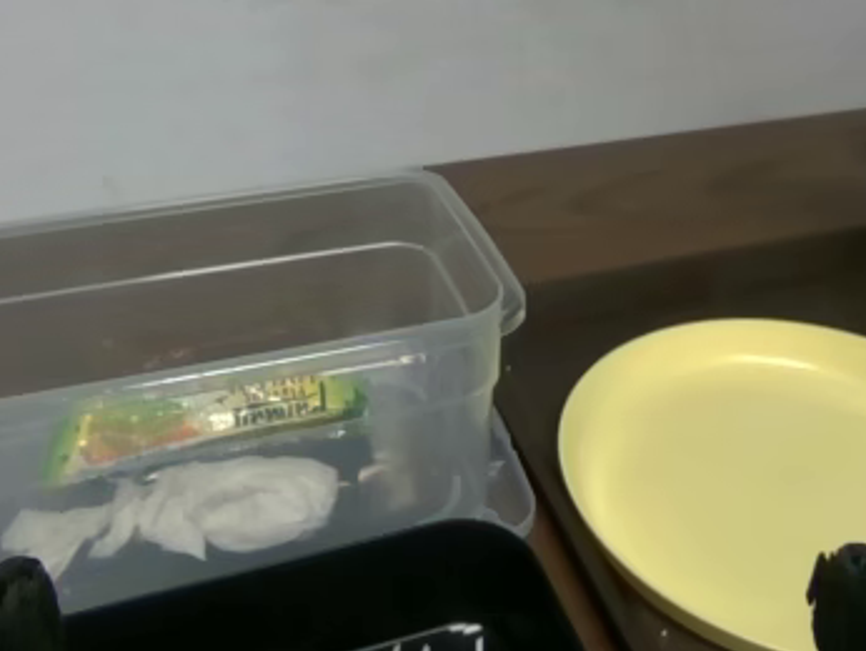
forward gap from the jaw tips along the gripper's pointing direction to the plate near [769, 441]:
21.2 cm
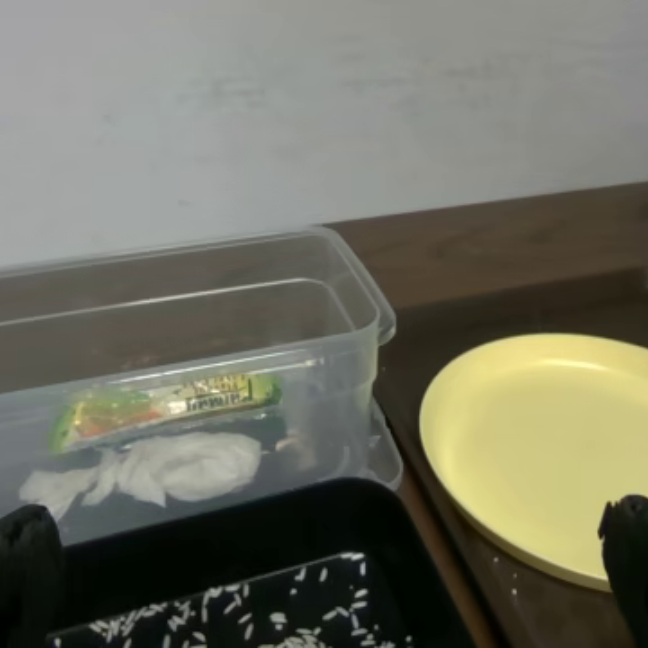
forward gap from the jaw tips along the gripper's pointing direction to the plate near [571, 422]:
21.2 cm
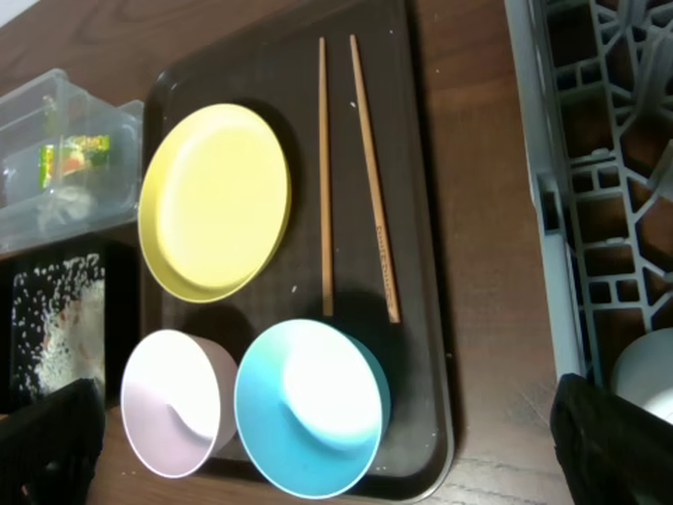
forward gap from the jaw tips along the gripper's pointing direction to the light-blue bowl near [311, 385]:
21.0 cm
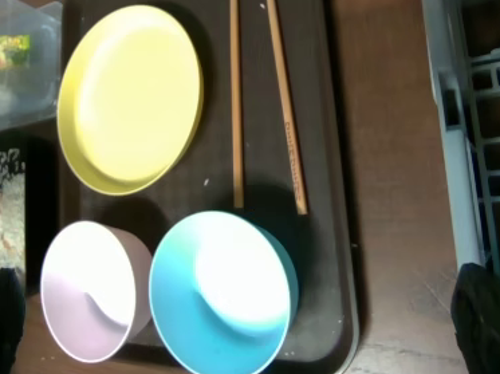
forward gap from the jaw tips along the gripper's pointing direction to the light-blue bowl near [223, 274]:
21.0 cm
